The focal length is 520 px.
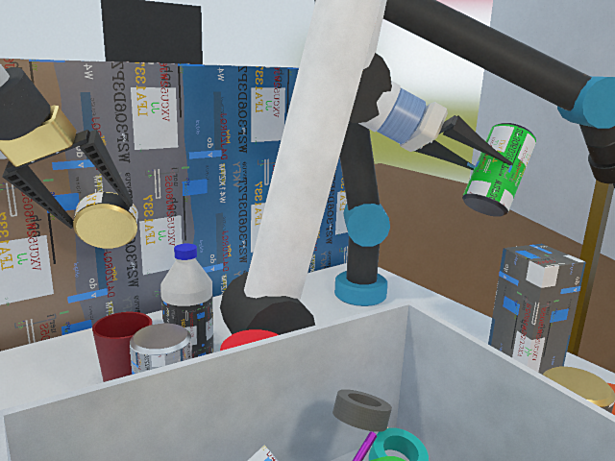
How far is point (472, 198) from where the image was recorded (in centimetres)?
72.8

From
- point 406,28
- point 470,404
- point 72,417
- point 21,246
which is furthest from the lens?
point 406,28

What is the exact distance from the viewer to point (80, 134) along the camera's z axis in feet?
2.14

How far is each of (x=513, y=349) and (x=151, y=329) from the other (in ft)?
1.56

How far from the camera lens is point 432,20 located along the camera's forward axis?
2.582 feet

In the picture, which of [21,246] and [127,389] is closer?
[127,389]

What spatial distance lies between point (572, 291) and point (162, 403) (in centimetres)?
52.8

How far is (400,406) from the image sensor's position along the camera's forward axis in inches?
23.72

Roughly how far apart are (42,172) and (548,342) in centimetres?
74.3

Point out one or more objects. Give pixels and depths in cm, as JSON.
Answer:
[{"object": "bottle", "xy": [189, 299], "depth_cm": 68.8}, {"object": "can", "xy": [498, 175], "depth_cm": 71.7}, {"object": "box", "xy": [535, 304], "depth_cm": 66.4}]

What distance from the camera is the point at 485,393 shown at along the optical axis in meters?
0.49

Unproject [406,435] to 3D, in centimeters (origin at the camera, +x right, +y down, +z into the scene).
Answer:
(9.1, 18.8, 47.7)

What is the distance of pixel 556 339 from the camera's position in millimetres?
694

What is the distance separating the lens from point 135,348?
55.7 centimetres

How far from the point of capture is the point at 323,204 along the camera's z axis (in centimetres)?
61.7

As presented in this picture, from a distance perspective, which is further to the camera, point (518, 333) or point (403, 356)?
point (518, 333)

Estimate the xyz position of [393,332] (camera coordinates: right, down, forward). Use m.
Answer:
(0.093, 0.111, 0.565)

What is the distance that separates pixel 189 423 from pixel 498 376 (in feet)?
0.92
